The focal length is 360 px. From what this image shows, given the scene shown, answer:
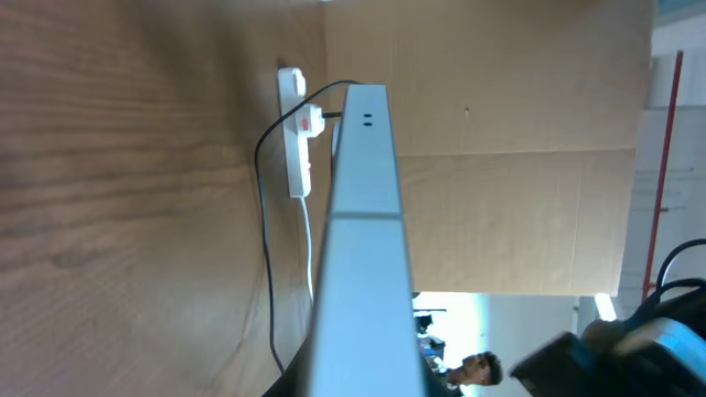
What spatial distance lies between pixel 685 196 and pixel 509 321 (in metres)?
1.823

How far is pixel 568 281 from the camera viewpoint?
3.275ft

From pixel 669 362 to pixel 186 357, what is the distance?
1.104 ft

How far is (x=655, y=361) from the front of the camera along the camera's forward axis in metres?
0.205

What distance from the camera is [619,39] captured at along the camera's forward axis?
32.84 inches

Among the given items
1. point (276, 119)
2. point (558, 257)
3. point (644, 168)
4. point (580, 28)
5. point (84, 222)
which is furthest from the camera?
point (644, 168)

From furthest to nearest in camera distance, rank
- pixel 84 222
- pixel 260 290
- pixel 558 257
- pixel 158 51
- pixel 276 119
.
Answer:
pixel 558 257 > pixel 276 119 > pixel 260 290 > pixel 158 51 > pixel 84 222

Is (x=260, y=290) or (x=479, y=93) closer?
(x=260, y=290)

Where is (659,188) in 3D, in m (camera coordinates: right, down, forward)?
(2.414, -0.087, 2.824)

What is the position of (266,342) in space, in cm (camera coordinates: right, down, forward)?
(-12.0, 19.2, 47.9)

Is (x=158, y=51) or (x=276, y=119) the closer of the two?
(x=158, y=51)

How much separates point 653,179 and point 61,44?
3.657 metres

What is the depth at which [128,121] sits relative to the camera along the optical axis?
0.787 feet

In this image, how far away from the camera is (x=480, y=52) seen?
88.6cm

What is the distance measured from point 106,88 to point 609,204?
3.565ft

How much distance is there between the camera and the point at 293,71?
1.800ft

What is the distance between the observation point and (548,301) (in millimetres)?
3508

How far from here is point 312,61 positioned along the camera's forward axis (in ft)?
2.585

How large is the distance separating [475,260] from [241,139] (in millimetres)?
807

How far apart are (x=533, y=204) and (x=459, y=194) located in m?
0.197

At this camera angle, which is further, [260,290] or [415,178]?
[415,178]

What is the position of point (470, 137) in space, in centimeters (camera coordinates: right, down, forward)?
(29.9, -16.2, 93.8)

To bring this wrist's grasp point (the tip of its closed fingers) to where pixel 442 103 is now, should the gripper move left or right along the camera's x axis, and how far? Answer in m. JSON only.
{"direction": "right", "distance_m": 0.226}

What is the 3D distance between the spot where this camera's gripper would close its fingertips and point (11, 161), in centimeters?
18.2

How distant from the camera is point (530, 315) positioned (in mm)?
3559

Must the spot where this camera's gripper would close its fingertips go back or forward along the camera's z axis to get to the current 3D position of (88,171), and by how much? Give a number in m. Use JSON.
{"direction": "forward", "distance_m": 0.112}

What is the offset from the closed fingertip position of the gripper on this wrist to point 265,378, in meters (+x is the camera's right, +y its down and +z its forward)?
(-0.116, 0.198, 0.364)
